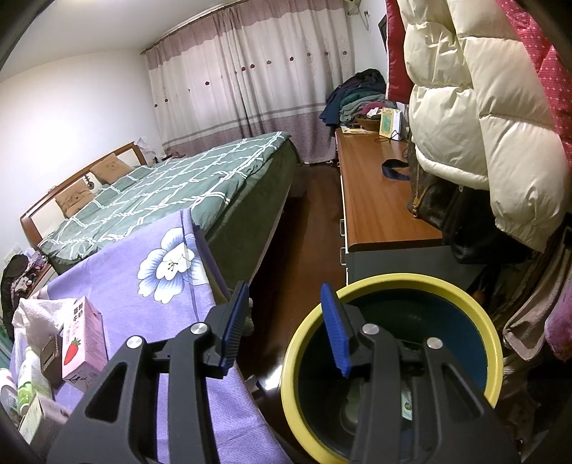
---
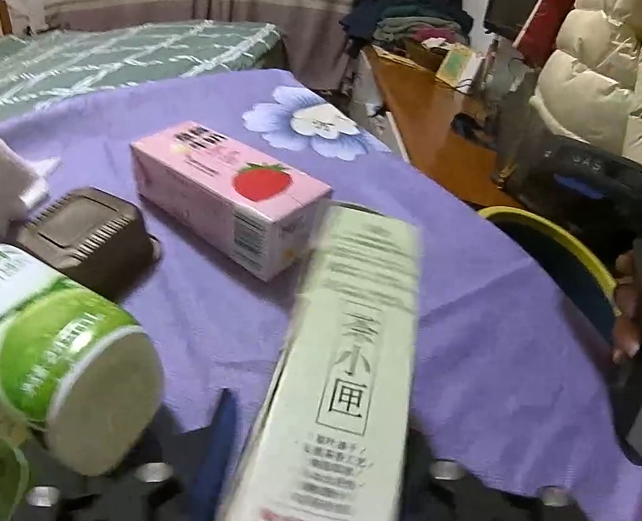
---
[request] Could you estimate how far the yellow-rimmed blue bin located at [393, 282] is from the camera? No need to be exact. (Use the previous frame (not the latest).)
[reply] The yellow-rimmed blue bin located at [393, 282] has a depth from the camera of 0.24 m.
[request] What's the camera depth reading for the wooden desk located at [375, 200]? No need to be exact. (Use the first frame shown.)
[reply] As far as I can tell, the wooden desk located at [375, 200] is 0.64 m from the camera.
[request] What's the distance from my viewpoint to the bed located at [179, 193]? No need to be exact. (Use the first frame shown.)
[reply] In camera coordinates, the bed located at [179, 193] has a depth of 1.11 m.
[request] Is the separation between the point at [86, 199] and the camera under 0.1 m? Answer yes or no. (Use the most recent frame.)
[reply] No
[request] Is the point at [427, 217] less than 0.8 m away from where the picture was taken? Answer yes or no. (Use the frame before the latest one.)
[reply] Yes
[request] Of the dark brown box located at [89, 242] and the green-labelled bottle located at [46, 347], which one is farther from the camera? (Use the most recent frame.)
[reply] Measured from the camera, the farther of the green-labelled bottle located at [46, 347] and the dark brown box located at [89, 242] is the dark brown box.
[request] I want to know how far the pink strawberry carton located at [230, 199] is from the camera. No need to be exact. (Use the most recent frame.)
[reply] The estimated depth of the pink strawberry carton located at [230, 199] from the camera is 0.18 m.
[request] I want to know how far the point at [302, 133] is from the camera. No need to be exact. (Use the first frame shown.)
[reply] As far as I can tell, the point at [302, 133] is 2.53 m from the camera.
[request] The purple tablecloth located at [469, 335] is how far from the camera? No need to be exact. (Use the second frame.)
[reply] The distance from the camera to the purple tablecloth located at [469, 335] comes out to 0.19 m.
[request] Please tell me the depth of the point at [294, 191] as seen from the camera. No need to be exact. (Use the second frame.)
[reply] The depth of the point at [294, 191] is 0.19 m.
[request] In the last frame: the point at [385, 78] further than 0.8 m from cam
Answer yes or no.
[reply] Yes
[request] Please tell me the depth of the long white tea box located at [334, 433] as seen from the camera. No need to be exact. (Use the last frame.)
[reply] Measured from the camera, the long white tea box located at [334, 433] is 0.07 m away.
